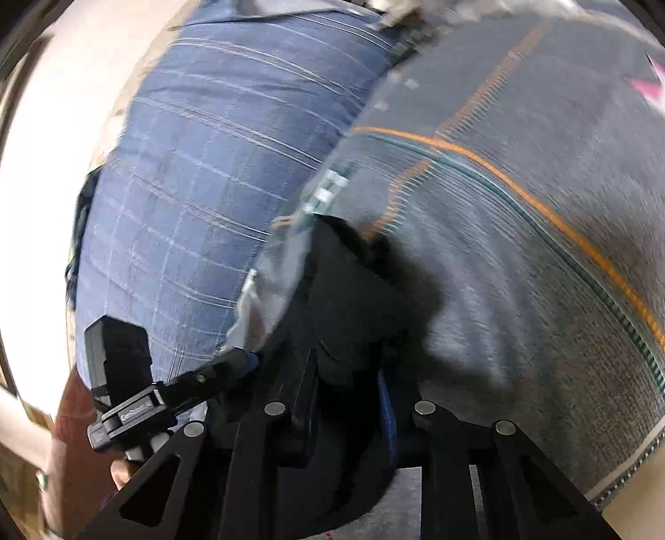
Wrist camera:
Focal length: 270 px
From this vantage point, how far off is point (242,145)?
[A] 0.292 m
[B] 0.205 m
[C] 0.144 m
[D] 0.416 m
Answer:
[D]
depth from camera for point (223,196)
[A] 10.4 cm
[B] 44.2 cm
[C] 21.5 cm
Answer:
[B]
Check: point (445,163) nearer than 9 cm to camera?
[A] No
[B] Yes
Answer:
[A]
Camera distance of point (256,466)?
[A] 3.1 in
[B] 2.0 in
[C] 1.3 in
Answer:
[B]
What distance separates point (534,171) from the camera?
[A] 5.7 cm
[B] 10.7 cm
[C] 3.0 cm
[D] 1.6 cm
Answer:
[B]
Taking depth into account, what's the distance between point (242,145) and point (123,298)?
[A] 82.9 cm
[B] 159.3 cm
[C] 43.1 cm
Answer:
[C]
